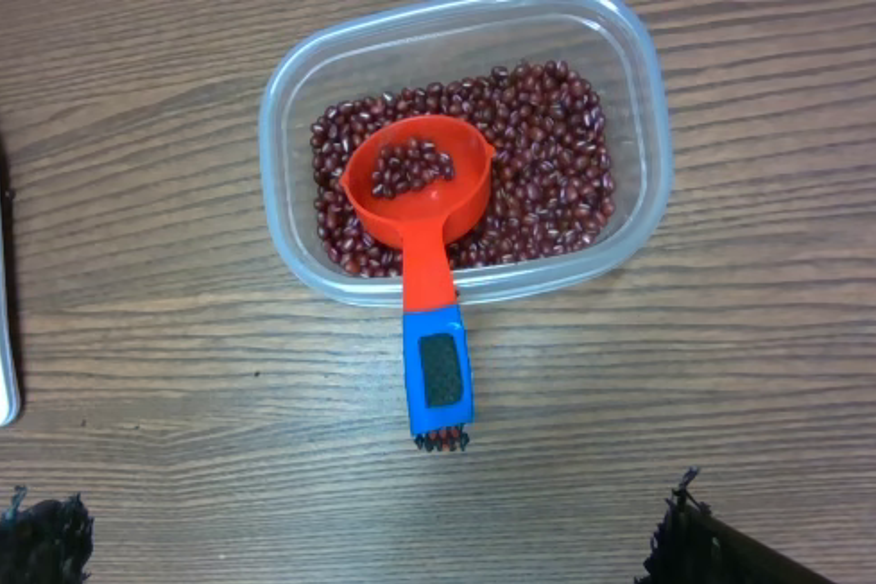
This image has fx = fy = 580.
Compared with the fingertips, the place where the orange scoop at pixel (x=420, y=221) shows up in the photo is higher.
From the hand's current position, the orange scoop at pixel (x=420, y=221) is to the right.
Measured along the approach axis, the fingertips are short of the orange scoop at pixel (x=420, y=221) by 16 cm.
